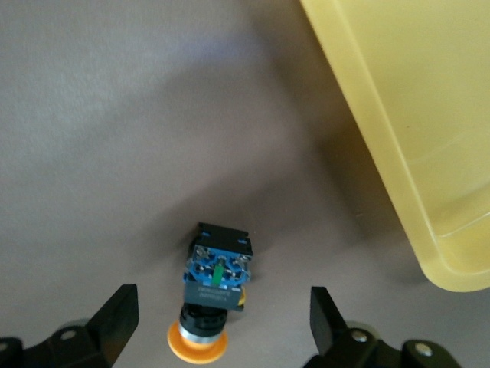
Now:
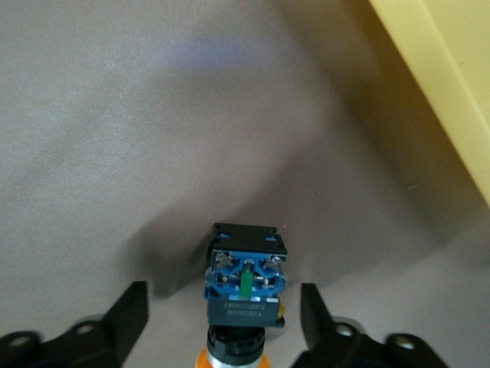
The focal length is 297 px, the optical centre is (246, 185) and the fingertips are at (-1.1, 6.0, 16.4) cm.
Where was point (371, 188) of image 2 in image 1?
[327, 210]
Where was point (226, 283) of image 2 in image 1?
[202, 271]
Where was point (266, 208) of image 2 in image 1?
[242, 216]
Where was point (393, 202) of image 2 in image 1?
[343, 223]
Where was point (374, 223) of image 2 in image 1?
[326, 238]
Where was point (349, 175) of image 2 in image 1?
[311, 198]
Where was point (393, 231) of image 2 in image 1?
[340, 246]
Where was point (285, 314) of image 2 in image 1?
[245, 302]
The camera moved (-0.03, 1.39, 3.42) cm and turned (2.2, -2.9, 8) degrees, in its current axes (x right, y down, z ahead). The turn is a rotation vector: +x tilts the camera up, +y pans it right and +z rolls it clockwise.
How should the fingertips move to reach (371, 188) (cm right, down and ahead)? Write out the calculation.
Same point in image 1: (327, 210)
Lens distortion: small
Corrected for the turn = (327, 210) rotated by (-2.2, 2.9, -8) degrees = (347, 209)
Disparity in x = 347 − 371 = -24 px
Pixels from centre = 347 − 246 = 101 px
Depth = (focal length × move right − pixels from centre × move ahead) / disparity = (297 × (-0.03) − 101 × 3.42) / (-24) = (-8.91 − 345.42) / (-24) = -354.33 / (-24) = 14.8 cm
Right of the camera = (x − centre x) × depth / focal length = (371 − 246) × 14.8 / 297 = 6.2 cm
Down from the camera = (y − centre y) × depth / focal length = (188 − 185) × 14.8 / 297 = 0.1 cm
From the fingertips = (right, down, depth) − fingertips = (6.2, 0.1, 14.8) − (-1.1, 6.0, 16.4) = (7.3, -5.9, -1.6) cm
If I closed now, would that point be between the fingertips? no
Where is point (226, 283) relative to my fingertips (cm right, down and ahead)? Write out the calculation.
Same point in image 1: (202, 271)
Lens distortion: small
Corrected for the turn = (202, 271) rotated by (-2.2, 2.9, -8) degrees = (230, 287)
Disparity in x = 230 − 226 = 4 px, too small to triangulate
Depth by eye ≈ 12.9 cm
Right of the camera = (x − centre x) × depth / focal length = (226 − 246) × 12.9 / 297 = -0.9 cm
Down from the camera = (y − centre y) × depth / focal length = (283 − 185) × 12.9 / 297 = 4.3 cm
From the fingertips = (right, down, depth) − fingertips = (-0.9, 4.3, 12.9) − (-1.1, 6.0, 16.4) = (0.2, -1.7, -3.5) cm
If I closed now, would that point be between the fingertips? no
